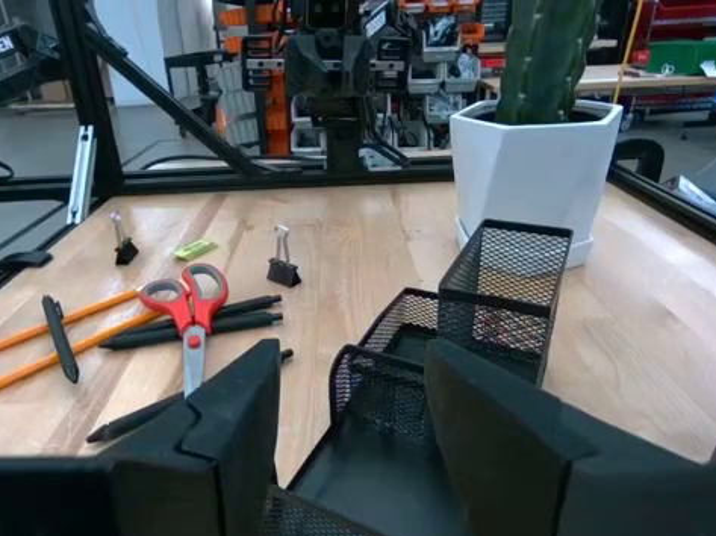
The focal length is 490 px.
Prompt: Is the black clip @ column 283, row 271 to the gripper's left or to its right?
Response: left

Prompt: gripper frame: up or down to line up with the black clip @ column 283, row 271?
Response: down

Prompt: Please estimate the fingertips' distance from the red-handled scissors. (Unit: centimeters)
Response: about 31.4cm

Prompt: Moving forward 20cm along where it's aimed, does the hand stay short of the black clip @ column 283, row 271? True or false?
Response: true

